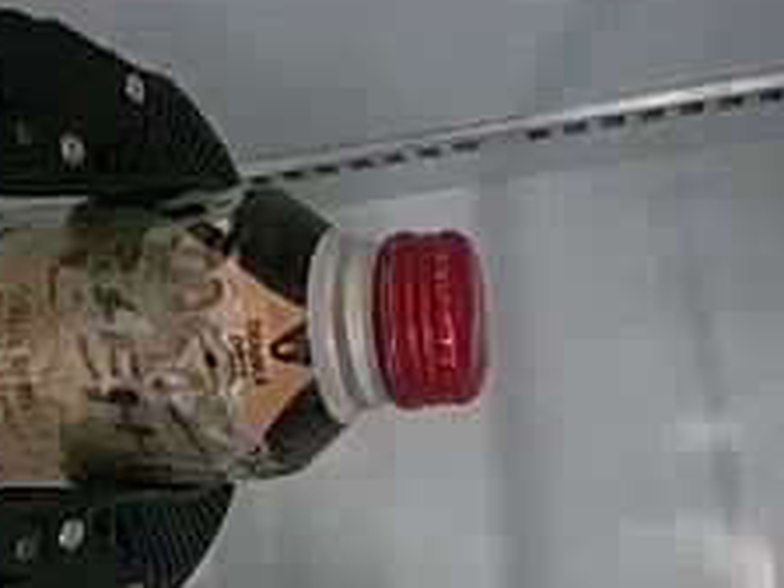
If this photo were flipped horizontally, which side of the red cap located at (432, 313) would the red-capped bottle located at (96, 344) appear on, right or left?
right

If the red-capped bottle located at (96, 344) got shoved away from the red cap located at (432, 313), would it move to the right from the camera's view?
no

